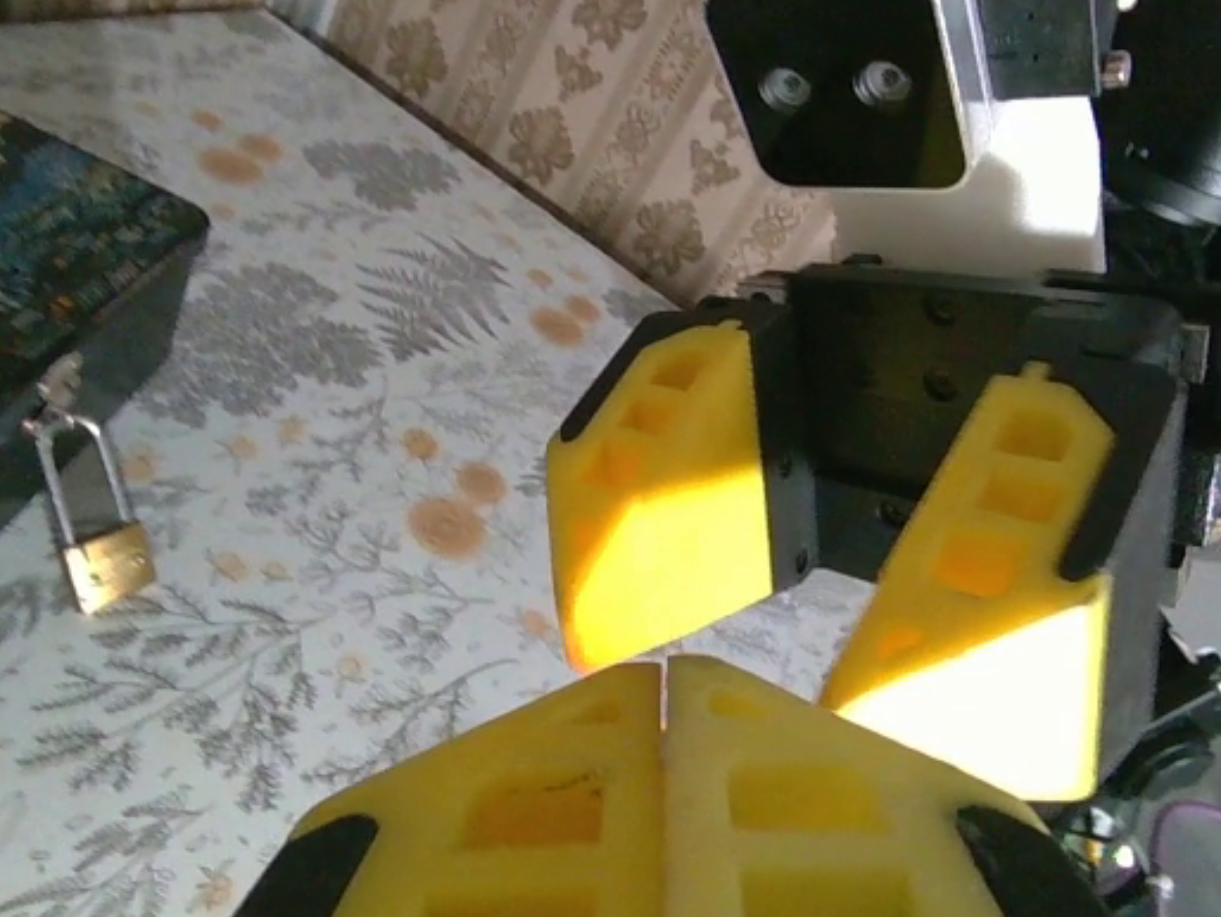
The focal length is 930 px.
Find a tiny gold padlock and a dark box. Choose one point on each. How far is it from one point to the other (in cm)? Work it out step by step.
Tiny gold padlock: pixel (110, 564), depth: about 34.5 cm
Dark box: pixel (32, 255), depth: about 34.9 cm
Offset across the image: about 12.1 cm
Depth offset = 34.9 - 34.5 = 0.4 cm
Total distance = sqrt(offset across the image^2 + depth offset^2) = sqrt(12.1^2 + 0.4^2) = 12.1 cm
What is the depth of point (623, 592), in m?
0.147
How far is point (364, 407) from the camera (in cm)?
50.1
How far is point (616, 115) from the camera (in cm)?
78.1
